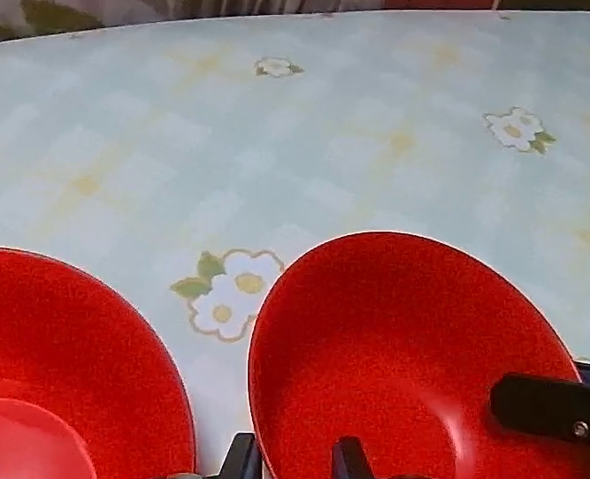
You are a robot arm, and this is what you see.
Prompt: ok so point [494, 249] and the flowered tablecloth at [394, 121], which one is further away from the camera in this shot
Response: flowered tablecloth at [394, 121]

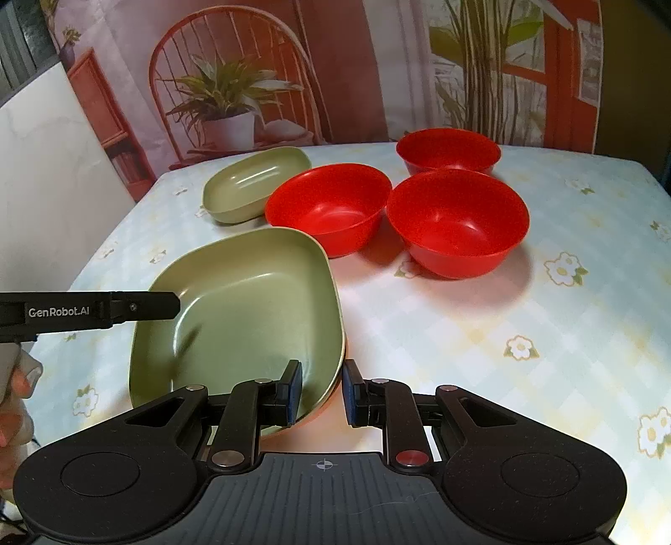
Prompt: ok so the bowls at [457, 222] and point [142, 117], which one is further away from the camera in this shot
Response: point [142, 117]

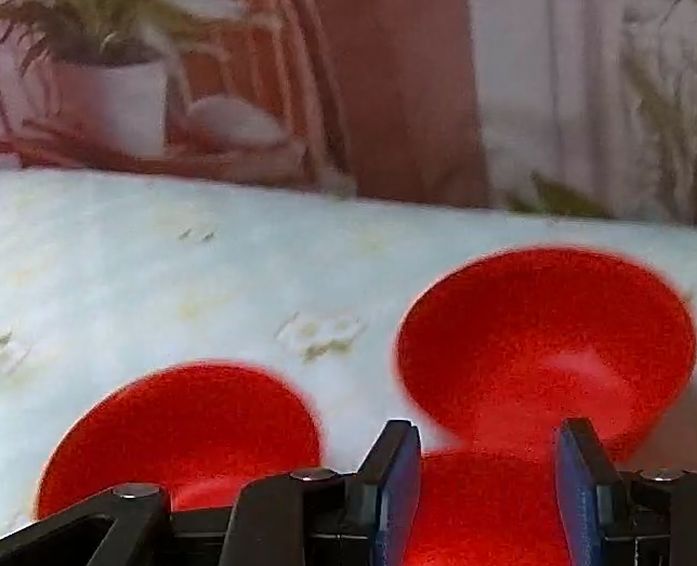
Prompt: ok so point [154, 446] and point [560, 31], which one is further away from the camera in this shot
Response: point [560, 31]

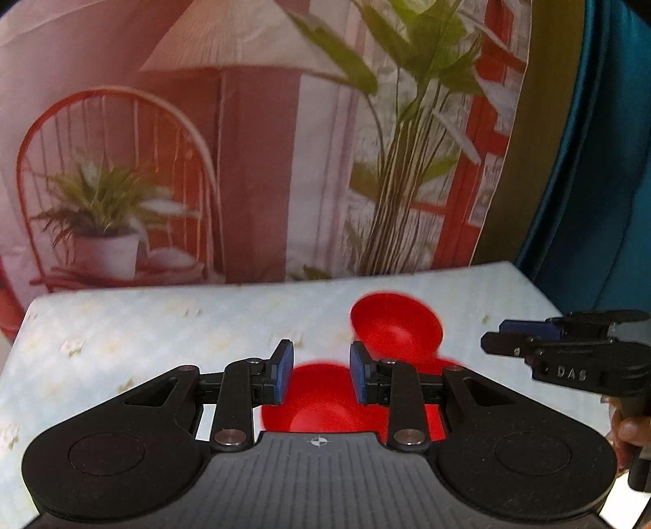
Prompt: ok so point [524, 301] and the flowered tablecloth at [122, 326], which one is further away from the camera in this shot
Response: point [524, 301]

